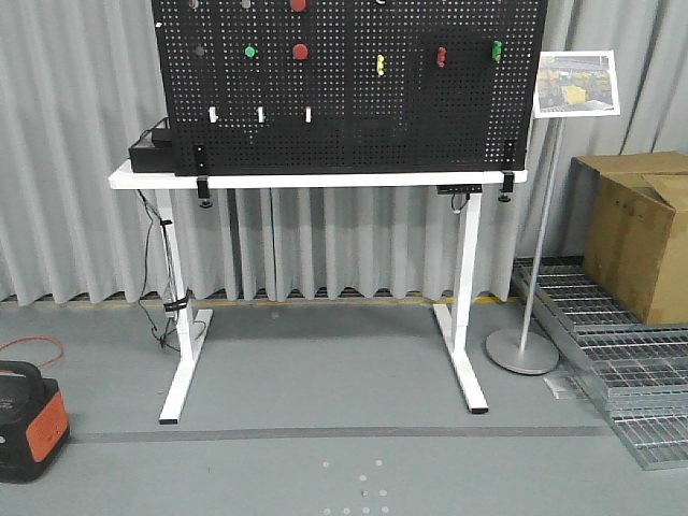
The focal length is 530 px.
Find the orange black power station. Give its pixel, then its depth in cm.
(40, 427), 154.4 cm
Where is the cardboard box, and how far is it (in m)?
(627, 216), 1.952 m
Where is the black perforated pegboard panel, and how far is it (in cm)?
(268, 86), 137.1 cm
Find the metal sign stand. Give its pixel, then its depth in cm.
(568, 84), 166.2 cm
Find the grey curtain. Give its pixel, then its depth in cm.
(76, 75), 208.6 cm
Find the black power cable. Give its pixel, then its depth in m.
(177, 302), 1.932 m
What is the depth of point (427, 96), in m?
1.429
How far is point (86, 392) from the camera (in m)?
1.903
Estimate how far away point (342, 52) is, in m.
1.353
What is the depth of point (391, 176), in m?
1.501
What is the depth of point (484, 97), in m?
1.446
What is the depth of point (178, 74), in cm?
138.2
